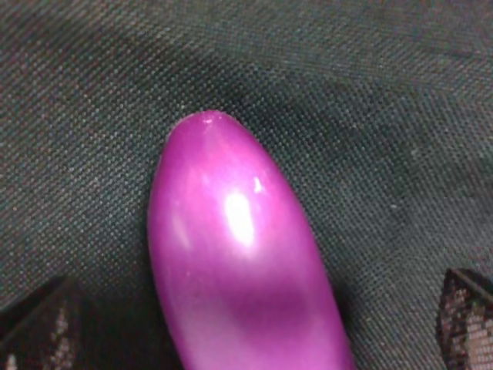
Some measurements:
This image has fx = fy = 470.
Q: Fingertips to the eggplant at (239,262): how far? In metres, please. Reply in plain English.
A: The separation between the fingertips and the eggplant at (239,262) measures 0.011 m.
